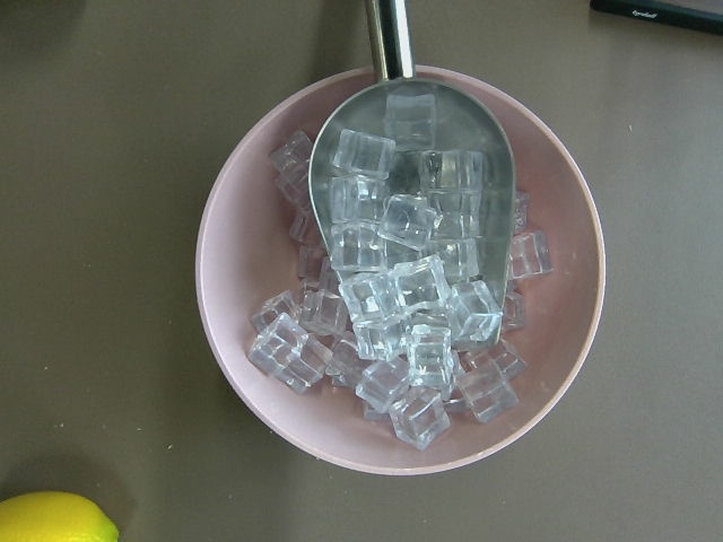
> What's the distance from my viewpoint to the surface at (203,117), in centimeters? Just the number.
35.6
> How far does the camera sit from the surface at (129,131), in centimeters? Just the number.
35.5
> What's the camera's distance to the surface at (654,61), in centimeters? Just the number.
36.1
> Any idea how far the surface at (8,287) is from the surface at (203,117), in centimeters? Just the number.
17.6
